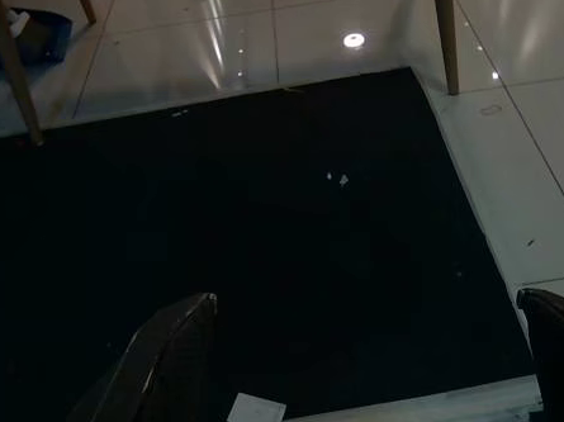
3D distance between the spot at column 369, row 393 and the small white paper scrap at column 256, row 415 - 18 cm
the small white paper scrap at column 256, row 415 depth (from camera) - 83 cm
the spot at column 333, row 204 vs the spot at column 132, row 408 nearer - the spot at column 132, row 408
